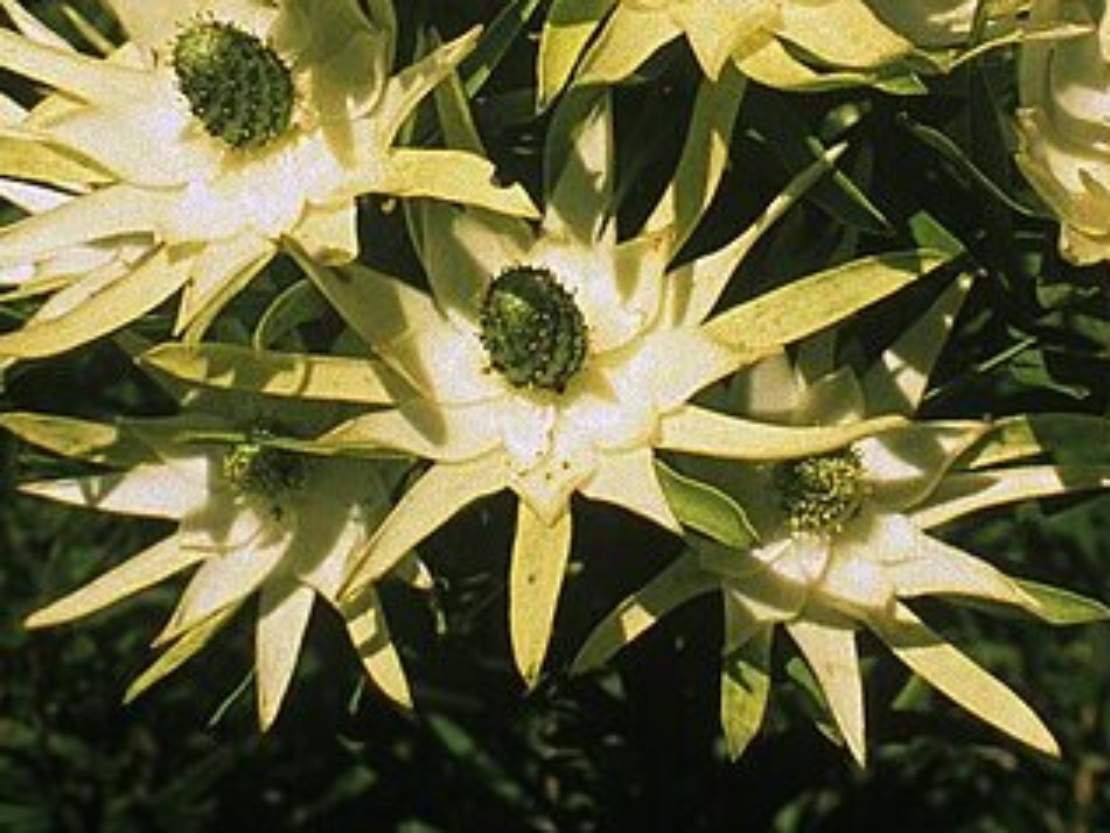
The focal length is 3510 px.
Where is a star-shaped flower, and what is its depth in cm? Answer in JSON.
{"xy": [558, 358], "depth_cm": 51.5}
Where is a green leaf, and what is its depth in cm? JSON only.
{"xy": [271, 372], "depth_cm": 49.5}
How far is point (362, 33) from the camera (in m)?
0.522
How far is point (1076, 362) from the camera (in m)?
0.530
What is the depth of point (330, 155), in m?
0.522
